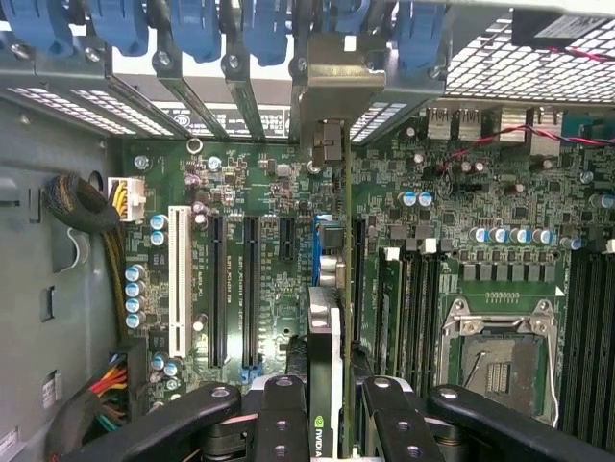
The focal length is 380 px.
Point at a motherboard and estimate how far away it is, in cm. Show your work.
Pixel: (466, 241)
Edges: (127, 249), (570, 270)
Size in the image = √((570 − 127)² + (270 − 249)²) = 443 px
Physical size ≈ 27.3 cm
Depth = focal length × physical size / size in the image = 380 × 27.3 / 443 = 23.4 cm
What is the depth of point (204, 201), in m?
0.220
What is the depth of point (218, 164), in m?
0.220
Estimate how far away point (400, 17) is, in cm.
10.0
